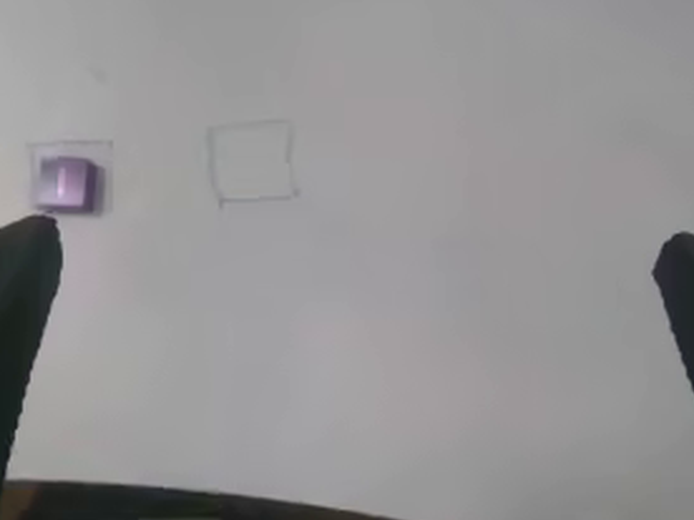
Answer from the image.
To grasp the drawn square @ (252,144), what opening width is needed? (Unit: centimeters) 4.9
Depth to the purple cube, please. (Unit: centimeters) 48.7
What is the direct line distance between the drawn square @ (252,144) and the purple cube @ (66,177)? (Unit: centimeters) 11.3
